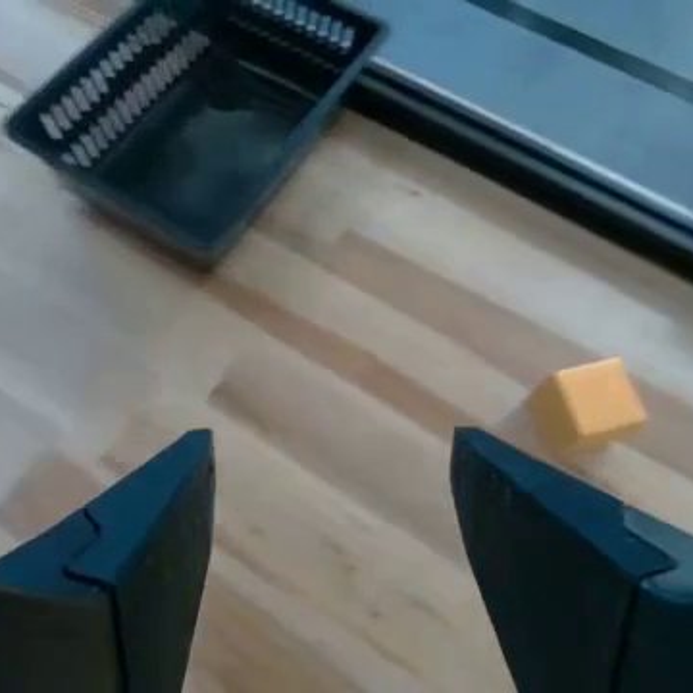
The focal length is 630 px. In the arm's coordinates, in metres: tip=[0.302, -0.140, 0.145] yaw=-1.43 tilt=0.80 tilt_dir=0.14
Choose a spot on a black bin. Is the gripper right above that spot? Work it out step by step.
Black bin: pixel (203, 106)
Spot straight below the gripper: (307, 561)
Error right in the image ~ -0.056 m
Error up in the image ~ 0.241 m
Image right, in the arm's axes = (cos(yaw), sin(yaw)) = (cos(-1.43), sin(-1.43)) = (0.140, -0.990)
Image up, in the arm's axes = (-sin(yaw), cos(yaw)) = (0.990, 0.140)
Move = error right * image right + error up * image up = -0.056 * (0.140, -0.990) + 0.241 * (0.990, 0.140) = (0.231, 0.089) m
Target = tip + move = (0.302, -0.140) + (0.231, 0.089) = (0.533, -0.051) m
Distance to move = sqrt(0.231**2 + 0.089**2) = 0.248 m
Lined up (within 0.02 m)? 0.248 >= 0.02, so no
